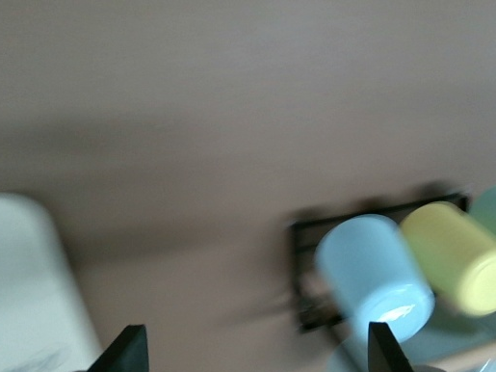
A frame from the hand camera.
The image puts the yellow cup at (469, 267) at a depth of 11 inches.
From one end to the other, the blue cup at (364, 261) is roughly 4 inches.
The estimated width of the blue cup at (364, 261) is 3 inches.
